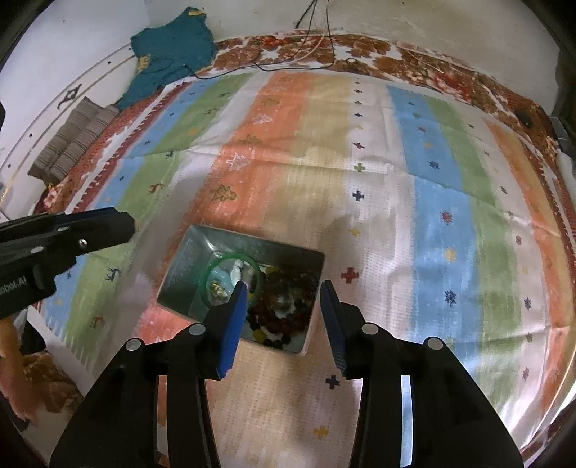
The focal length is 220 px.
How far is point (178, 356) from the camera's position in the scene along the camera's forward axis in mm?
60

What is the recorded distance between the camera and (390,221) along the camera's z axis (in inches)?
10.47

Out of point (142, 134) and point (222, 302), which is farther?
point (142, 134)

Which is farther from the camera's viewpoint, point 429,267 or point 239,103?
point 239,103

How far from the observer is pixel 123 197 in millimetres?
332

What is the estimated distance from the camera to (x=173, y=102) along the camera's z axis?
0.50 meters

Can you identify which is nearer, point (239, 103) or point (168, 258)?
point (168, 258)

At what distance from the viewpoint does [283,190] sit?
308 mm

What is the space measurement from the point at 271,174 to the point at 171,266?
0.653ft

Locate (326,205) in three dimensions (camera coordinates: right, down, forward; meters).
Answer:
(0.052, -0.039, 0.289)

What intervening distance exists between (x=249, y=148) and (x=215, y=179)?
0.08 meters

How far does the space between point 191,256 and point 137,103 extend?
75.4 cm

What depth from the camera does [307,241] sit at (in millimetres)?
269

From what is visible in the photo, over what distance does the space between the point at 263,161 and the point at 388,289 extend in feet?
0.85

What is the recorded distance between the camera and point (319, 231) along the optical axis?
273 mm

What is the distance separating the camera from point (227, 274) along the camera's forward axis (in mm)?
247

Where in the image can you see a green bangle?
(210,269)

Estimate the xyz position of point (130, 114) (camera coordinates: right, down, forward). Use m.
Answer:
(-0.531, -0.409, 0.525)

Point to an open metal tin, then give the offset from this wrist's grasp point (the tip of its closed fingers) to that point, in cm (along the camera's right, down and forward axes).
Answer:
(179,262), offset (-10.9, -0.9, 7.5)
